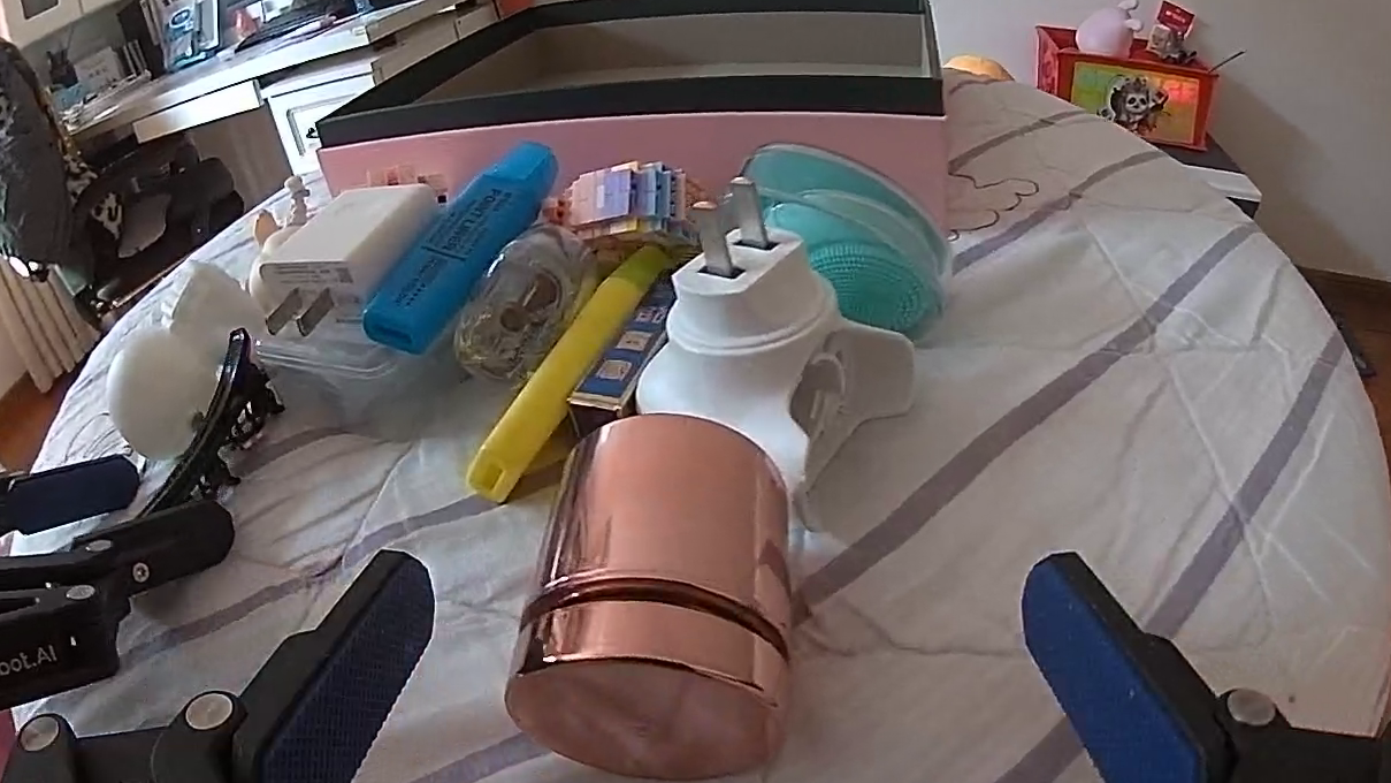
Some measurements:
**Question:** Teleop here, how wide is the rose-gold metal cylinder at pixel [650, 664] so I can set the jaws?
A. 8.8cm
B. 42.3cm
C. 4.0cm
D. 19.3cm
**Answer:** C.

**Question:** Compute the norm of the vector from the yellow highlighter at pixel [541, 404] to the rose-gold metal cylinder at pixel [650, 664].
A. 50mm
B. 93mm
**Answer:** B.

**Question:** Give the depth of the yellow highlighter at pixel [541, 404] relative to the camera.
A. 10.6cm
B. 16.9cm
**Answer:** B.

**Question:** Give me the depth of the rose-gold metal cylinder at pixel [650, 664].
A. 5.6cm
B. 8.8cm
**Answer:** B.

